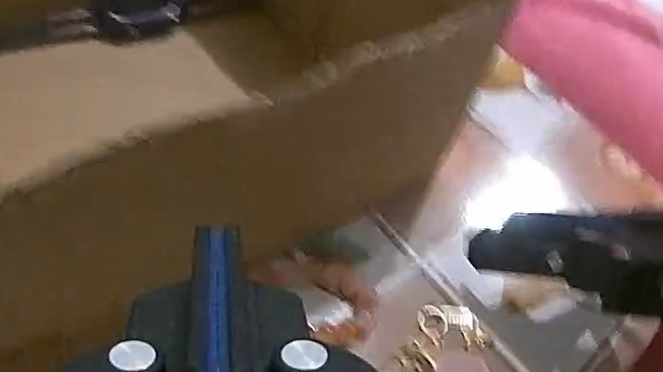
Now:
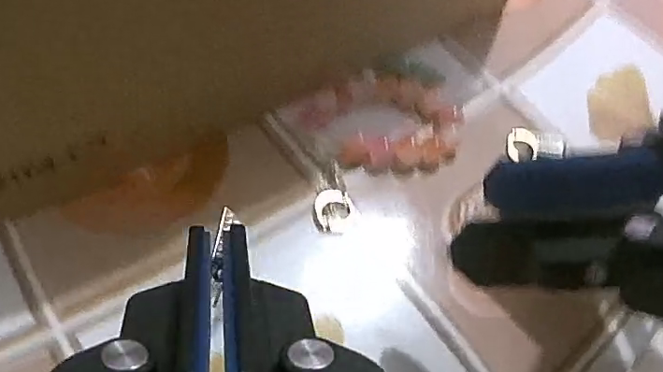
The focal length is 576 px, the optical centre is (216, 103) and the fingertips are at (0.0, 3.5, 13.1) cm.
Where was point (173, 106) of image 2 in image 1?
[117, 306]
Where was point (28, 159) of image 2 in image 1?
out of view
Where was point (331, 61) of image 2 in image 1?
[263, 247]
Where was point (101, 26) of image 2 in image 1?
[53, 272]
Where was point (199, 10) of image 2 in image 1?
[138, 249]
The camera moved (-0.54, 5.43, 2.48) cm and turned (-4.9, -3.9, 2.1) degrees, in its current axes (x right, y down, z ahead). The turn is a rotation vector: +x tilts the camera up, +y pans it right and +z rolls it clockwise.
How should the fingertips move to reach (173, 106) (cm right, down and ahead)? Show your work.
Same point in image 1: (117, 306)
Lens distortion: too large to triangulate
Depth by eye: about 17.3 cm
Right of the camera = (x - centre x) * depth / focal length = (173 - 216) * 17.3 / 576 = -1.3 cm
Down from the camera = (y - centre y) * depth / focal length = (106 - 103) * 17.3 / 576 = 0.1 cm
Offset = (right, down, depth) - fingertips = (-1.3, 0.1, 17.3) - (0.0, 3.5, 13.1) = (-1.3, -3.4, 4.2) cm
Between the fingers? no
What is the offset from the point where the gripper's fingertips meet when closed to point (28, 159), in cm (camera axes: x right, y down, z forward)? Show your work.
Same point in image 1: out of view, so can't triangulate
Depth by eye: about 15.5 cm
Right of the camera: about -5.3 cm
Down from the camera: about 1.6 cm
Offset = (right, down, depth) - fingertips = (-5.3, 1.6, 15.5) - (0.0, 3.5, 13.1) = (-5.3, -1.9, 2.4) cm
Between the fingers? no
